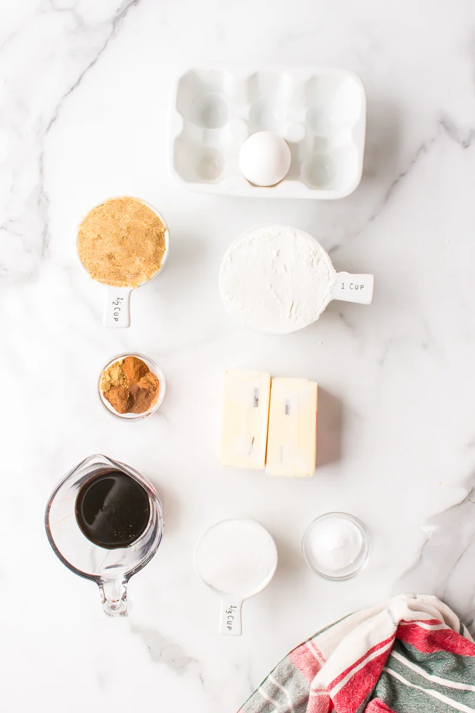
Question: Distance of the white measuring cup with sugar at x=124, y=293 from camera < 1 m?
[a] Yes
[b] No
Answer: a

Question: What's the range from the camera to the white measuring cup with brown sugar at x=122, y=252?
[a] 0.328 m
[b] 3.011 m
[c] 0.687 m
[d] 1.438 m
Answer: c

Question: What distance is the glass measuring cup at x=92, y=553 from the camera at?
[a] 2.974 m
[b] 1.437 m
[c] 6.155 m
[d] 0.694 m
Answer: d

Question: distance camera the stick of butter at x=292, y=428
[a] 0.690 m
[b] 1.069 m
[c] 1.656 m
Answer: a

Question: At what distance from the camera does the white 1 cup measuring cup at x=283, y=279 appear?
[a] 0.383 m
[b] 1.226 m
[c] 0.214 m
[d] 0.685 m
Answer: d

